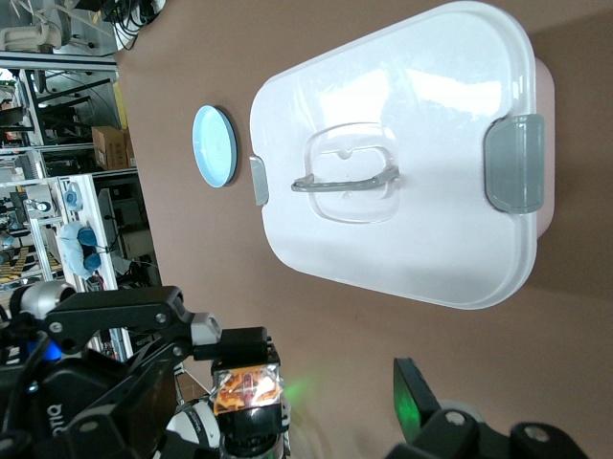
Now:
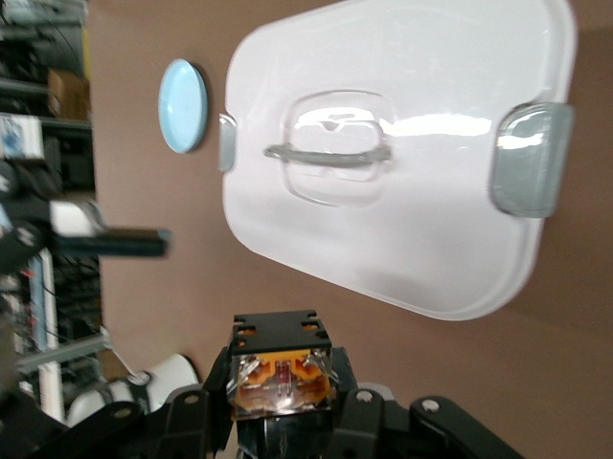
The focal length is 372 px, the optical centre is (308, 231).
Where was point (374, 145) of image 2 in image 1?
[384, 167]
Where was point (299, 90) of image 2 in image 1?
[312, 128]
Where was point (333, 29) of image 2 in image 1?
[332, 73]
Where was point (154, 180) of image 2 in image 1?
[200, 215]
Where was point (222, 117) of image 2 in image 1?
[251, 159]
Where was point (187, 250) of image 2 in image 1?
[239, 273]
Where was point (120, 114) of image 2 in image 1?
[160, 160]
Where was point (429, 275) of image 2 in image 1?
[450, 273]
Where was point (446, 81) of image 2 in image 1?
[433, 107]
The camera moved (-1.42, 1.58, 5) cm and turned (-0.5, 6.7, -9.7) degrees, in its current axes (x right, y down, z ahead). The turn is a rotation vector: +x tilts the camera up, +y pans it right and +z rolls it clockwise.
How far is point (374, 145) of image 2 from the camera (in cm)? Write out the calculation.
In image 1: (384, 167)
Lens distortion: small
With the camera's turn undone = (384, 167) rotated by (0.5, -6.7, 9.7) degrees = (350, 175)
Shift in y = 175 - 145 = 30 px
Pixels from centre = 175 - 231 = -56 px
Depth = (focal length * move down - pixels from centre * move ahead) / shift = (372 * 1.58 - (-56) * 5) / 30 = (587.76 - (-280)) / 30 = 867.76 / 30 = 28.9 cm
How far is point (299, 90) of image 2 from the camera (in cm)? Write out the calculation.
In image 1: (312, 128)
Lens distortion: small
With the camera's turn undone = (312, 128) rotated by (0.5, -6.7, 9.7) degrees = (286, 123)
Shift in y = 123 - 90 = 33 px
Pixels from centre = 123 - 231 = -108 px
Depth = (focal length * move down - pixels from centre * move ahead) / shift = (372 * 1.58 - (-108) * 5) / 33 = (587.76 - (-540)) / 33 = 1127.76 / 33 = 34.2 cm
